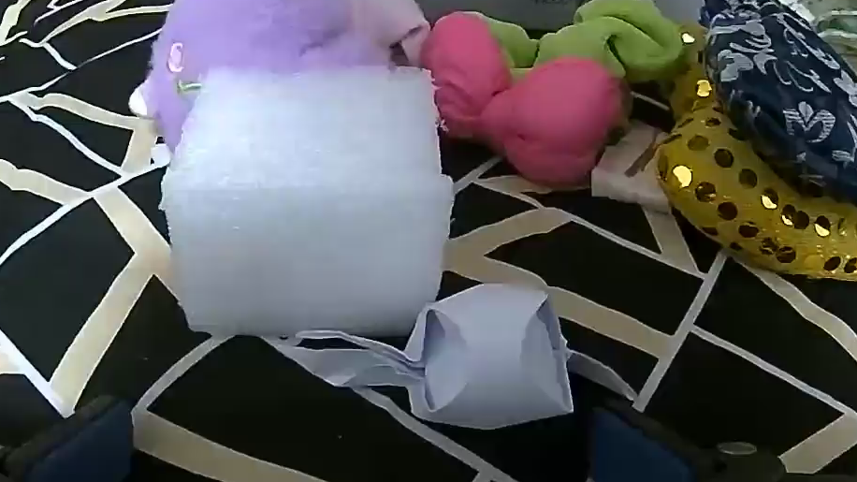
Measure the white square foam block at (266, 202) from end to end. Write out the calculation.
True size: about 6.3 cm
Edges: (162, 203), (451, 201)
Apparent size = sqrt((451 - 162)^2 + (203 - 201)^2) = 289 px
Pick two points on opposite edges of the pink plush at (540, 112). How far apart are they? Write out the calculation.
True size: about 6.2 cm
Edges: (423, 67), (607, 138)
Apparent size = sqrt((607 - 423)^2 + (138 - 67)^2) = 197 px
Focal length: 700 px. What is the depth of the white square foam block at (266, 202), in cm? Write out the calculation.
Depth = focal length * true size / apparent size = 700 * 6.3 / 289 = 15.3 cm
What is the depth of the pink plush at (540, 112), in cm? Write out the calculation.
Depth = focal length * true size / apparent size = 700 * 6.2 / 197 = 22.0 cm
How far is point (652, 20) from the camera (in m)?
0.215
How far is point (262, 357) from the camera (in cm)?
17.0
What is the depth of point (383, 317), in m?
0.166
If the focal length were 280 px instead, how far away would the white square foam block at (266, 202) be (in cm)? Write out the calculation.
Depth = focal length * true size / apparent size = 280 * 6.3 / 289 = 6.1 cm
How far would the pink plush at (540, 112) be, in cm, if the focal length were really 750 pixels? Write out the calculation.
Depth = focal length * true size / apparent size = 750 * 6.2 / 197 = 23.6 cm
